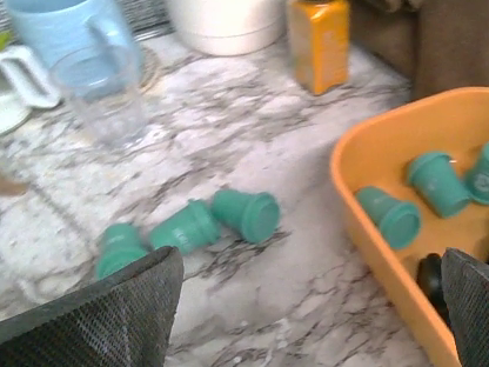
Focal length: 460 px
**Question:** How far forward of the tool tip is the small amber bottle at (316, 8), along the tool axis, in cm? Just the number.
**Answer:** 28

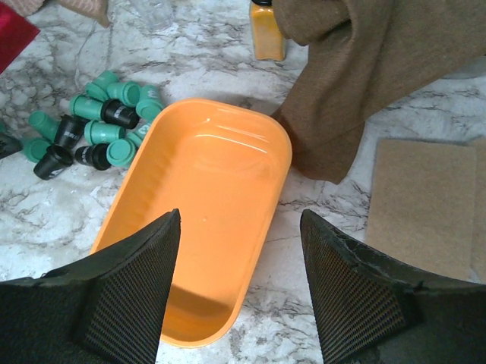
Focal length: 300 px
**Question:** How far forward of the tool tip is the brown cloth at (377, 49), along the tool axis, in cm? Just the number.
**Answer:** 20

